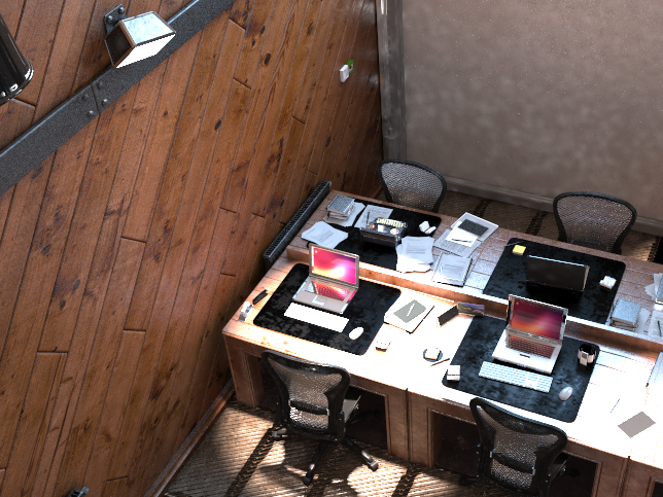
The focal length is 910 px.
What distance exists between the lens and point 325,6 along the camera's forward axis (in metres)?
6.77

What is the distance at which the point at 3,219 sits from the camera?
428 centimetres

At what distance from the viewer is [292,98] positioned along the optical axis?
663cm

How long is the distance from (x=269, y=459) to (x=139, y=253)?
6.04ft

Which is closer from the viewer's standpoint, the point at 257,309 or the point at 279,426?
the point at 279,426

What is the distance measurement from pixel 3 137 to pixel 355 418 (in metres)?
3.23

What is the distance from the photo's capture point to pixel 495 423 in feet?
18.1

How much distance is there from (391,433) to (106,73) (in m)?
2.98

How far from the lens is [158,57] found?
499 centimetres

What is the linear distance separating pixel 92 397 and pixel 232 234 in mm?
1575

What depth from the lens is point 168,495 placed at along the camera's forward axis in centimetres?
612

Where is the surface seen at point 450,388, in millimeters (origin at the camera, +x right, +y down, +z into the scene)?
(742, 874, 5666)

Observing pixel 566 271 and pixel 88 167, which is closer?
pixel 88 167

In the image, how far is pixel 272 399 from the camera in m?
6.68

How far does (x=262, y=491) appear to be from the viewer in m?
6.08

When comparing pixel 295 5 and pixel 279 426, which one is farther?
pixel 295 5

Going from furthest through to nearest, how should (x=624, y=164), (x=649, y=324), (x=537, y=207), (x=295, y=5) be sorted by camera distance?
(x=537, y=207)
(x=624, y=164)
(x=295, y=5)
(x=649, y=324)

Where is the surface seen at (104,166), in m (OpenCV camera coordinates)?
(-1.20, -0.44, 4.86)

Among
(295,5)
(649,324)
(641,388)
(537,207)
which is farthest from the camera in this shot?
(537,207)

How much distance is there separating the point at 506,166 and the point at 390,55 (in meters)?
1.41

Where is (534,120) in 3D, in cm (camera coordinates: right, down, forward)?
(171, -107, 767)

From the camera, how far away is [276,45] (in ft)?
20.5

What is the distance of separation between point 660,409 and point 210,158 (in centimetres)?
315
